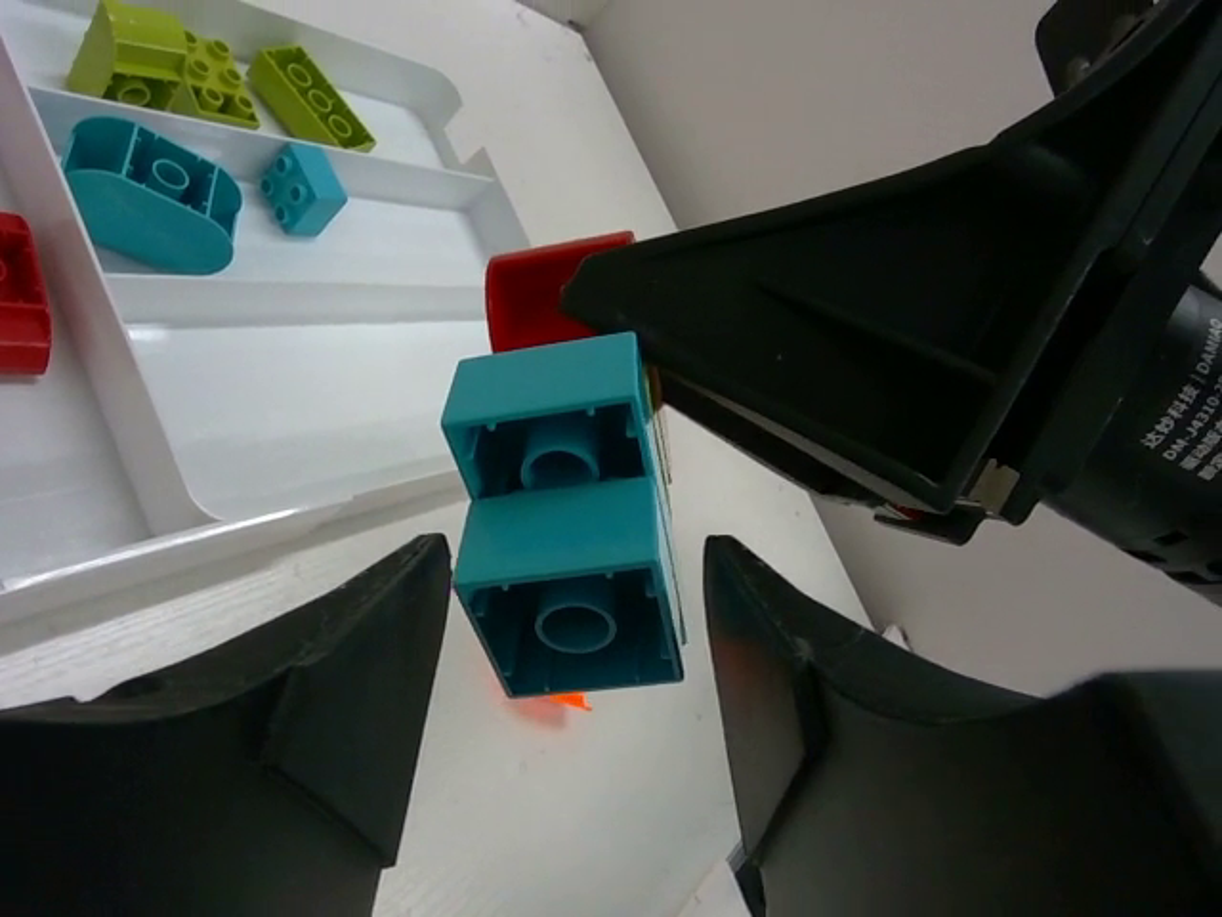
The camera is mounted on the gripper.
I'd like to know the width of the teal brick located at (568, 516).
3.3 centimeters.
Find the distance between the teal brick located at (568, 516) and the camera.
12.0 centimeters.
